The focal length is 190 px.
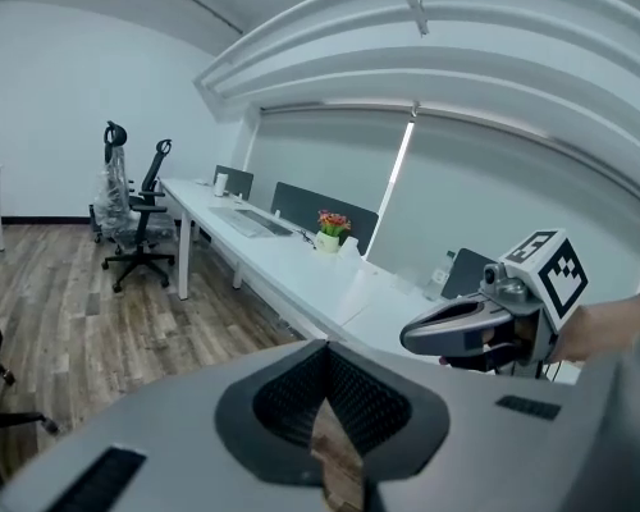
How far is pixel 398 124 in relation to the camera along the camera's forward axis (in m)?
1.081

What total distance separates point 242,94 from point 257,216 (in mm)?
2065

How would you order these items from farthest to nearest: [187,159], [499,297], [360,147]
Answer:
[187,159] → [360,147] → [499,297]

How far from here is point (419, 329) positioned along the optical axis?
168 mm

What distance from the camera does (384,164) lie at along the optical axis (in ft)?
3.834

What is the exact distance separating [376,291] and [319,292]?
242 millimetres

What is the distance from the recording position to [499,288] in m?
0.154

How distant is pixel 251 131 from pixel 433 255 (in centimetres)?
228.6

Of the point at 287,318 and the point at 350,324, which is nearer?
the point at 350,324

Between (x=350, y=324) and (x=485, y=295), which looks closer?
(x=485, y=295)

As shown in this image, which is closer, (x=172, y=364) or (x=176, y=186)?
(x=172, y=364)

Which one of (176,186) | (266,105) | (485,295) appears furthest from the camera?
(266,105)

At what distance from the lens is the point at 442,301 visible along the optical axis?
757 mm

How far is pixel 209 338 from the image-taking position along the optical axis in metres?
1.077

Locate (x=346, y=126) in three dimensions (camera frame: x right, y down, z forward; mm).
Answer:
(200, -1009, 1314)

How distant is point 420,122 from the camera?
3.265ft

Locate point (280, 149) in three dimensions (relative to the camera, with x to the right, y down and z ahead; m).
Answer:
(-0.395, -1.066, 1.759)

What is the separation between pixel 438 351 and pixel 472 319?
1.71 inches

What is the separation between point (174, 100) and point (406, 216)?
2.975 metres

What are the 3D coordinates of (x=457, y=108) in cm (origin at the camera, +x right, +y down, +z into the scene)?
(82.3, -88.3, 82.3)

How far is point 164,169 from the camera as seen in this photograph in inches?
78.69

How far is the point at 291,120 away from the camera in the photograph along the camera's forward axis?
1.665m

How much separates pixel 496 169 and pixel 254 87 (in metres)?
2.430
